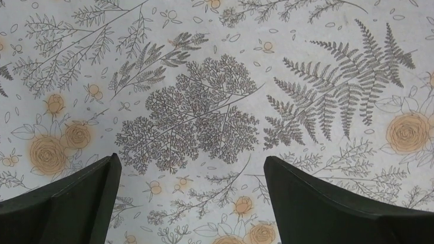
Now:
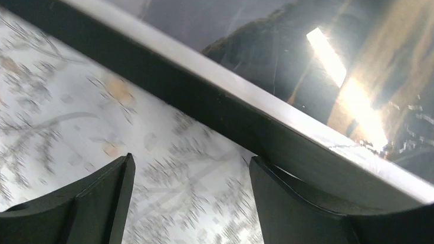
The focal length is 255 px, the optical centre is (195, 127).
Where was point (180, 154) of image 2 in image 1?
[102, 3]
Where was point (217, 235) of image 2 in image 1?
[116, 72]
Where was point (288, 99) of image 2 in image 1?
out of view
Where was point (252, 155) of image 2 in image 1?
on the gripper
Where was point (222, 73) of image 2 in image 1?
out of view
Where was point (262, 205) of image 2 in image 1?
on the gripper
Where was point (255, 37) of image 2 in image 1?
out of view
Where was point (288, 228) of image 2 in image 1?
on the gripper
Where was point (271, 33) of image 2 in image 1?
out of view
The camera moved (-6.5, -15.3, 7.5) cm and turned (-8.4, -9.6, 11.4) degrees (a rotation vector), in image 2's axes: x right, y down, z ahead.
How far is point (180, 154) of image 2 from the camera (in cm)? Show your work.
Match in image 1: (102, 3)
Lens distortion: small
Corrected for the turn = (102, 3) rotated by (8.4, 9.6, -11.4) degrees = (116, -20)
Parallax in y = -20 - 154 = -174 px
Pixels from centre = -20 - 127 = -147 px
Depth = (focal length * move down - pixels from centre * move ahead) / parallax = (255 * (-15.3) - (-147) * 7.5) / (-174) = (-3901.5 - (-1102.5)) / (-174) = -2799 / (-174) = 16.1 cm
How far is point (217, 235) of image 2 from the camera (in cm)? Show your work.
Match in image 1: (116, 72)
Lens distortion: small
Corrected for the turn = (116, 72) rotated by (8.4, 9.6, -11.4) degrees = (146, 47)
Parallax in y = 47 - 235 = -188 px
Pixels from centre = 47 - 127 = -80 px
Depth = (focal length * move down - pixels from centre * move ahead) / parallax = (255 * (-15.3) - (-80) * 7.5) / (-188) = (-3901.5 - (-600)) / (-188) = -3301.5 / (-188) = 17.6 cm
